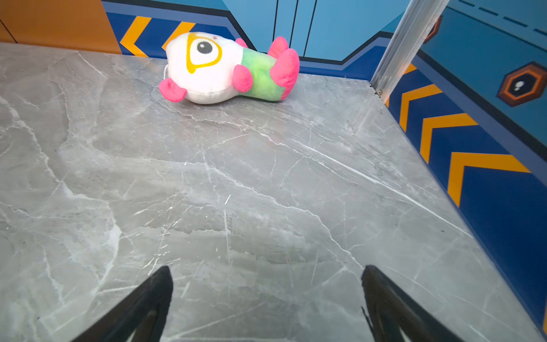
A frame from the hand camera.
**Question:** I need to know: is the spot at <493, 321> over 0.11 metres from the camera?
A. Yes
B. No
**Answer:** A. Yes

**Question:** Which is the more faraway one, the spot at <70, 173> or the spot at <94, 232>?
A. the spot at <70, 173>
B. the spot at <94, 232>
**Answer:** A. the spot at <70, 173>

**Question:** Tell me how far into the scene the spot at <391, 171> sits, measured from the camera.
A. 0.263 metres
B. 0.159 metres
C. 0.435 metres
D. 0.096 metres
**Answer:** A. 0.263 metres

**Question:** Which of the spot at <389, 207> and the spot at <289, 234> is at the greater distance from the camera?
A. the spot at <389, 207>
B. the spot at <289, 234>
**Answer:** A. the spot at <389, 207>

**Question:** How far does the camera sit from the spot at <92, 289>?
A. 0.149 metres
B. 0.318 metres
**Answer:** A. 0.149 metres

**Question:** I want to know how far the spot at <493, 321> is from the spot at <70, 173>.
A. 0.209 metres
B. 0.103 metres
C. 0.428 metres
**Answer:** C. 0.428 metres

